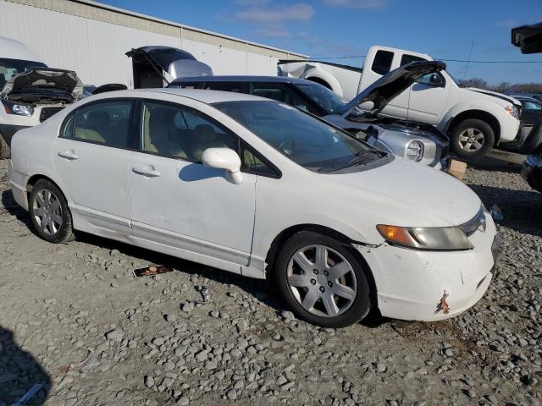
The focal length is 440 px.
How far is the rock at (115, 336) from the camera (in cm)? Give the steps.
Opposite edges: (105, 335), (124, 335)
True span ~ 12.4 cm
Span in pixels = 124 - 105 = 19 px
Distance = focal length * true span / span in pixels = 440 * 12.4 / 19 = 287.2 cm
